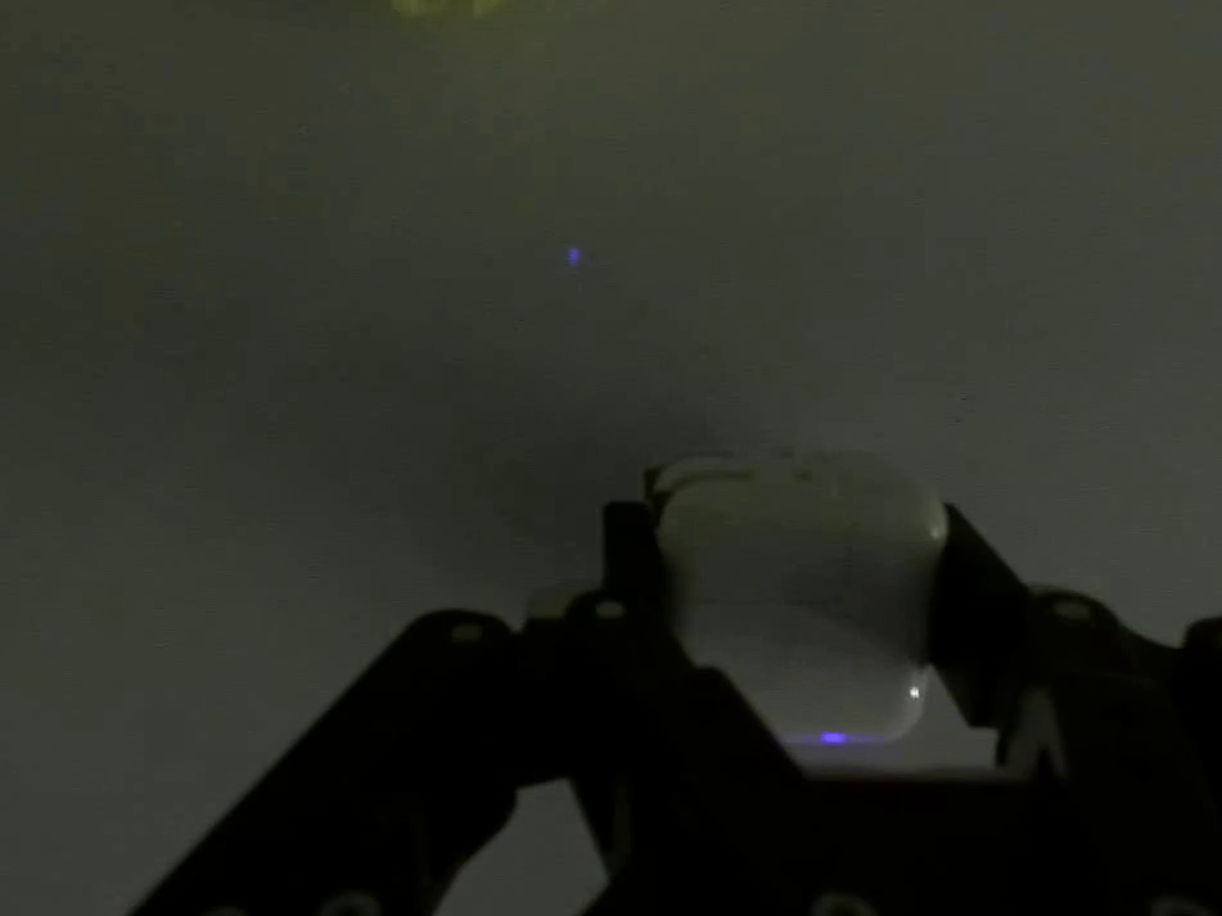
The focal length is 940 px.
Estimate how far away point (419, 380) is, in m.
0.189
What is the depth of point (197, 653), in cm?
20.2
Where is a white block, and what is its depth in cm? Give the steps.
Position in the image: (802, 646)
Endpoints: (798, 453), (813, 746)
Apparent size = √((813 - 798)² + (746 - 453)²) = 293 px
Real size ≈ 4.8 cm
Distance from the camera = focal length × real size / apparent size = 940 × 4.8 / 293 = 15.4 cm
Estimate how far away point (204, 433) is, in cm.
19.2
